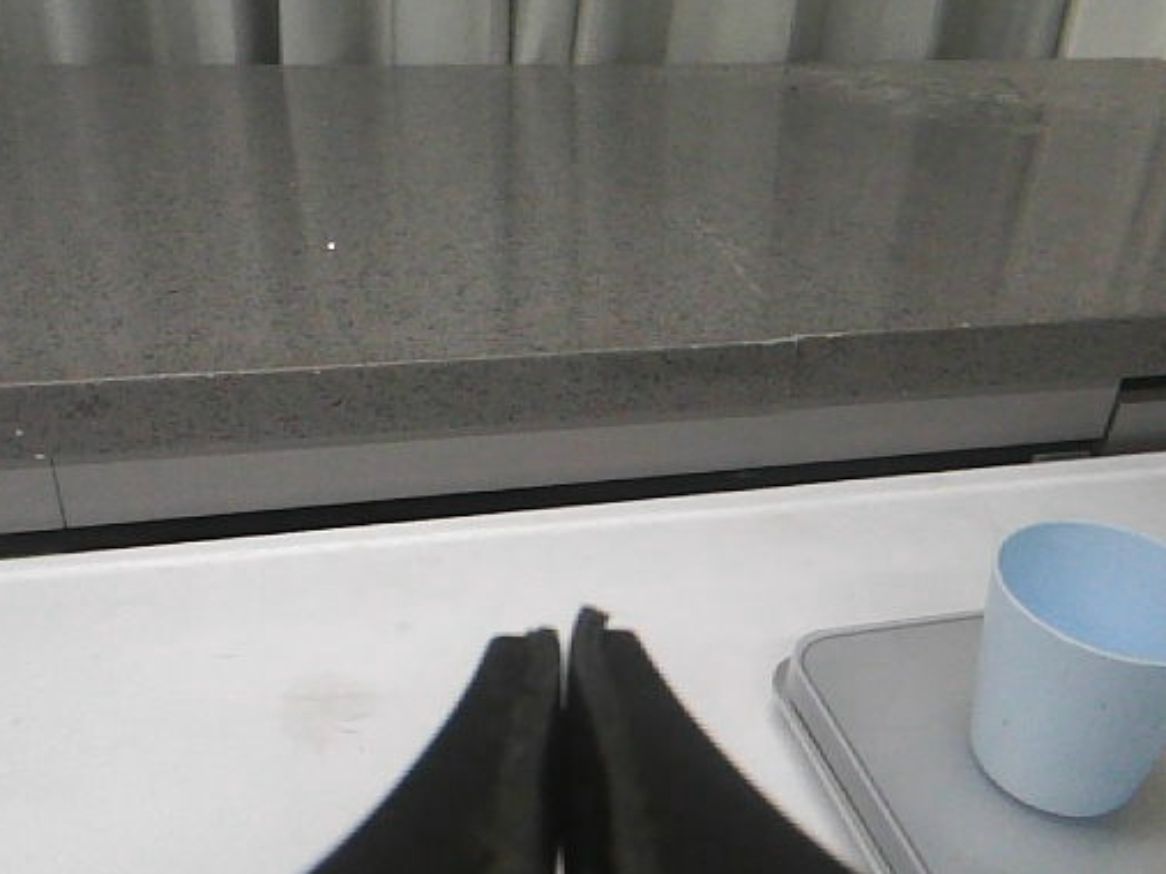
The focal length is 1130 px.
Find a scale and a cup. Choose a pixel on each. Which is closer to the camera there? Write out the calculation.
Scale: pixel (904, 750), depth ≈ 42.0 cm
Cup: pixel (1095, 665), depth ≈ 34.8 cm
Compare the depths: 34.8 < 42.0
Closer to the camera: cup
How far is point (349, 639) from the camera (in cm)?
51.6
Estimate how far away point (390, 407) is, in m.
0.55
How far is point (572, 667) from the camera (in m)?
0.12
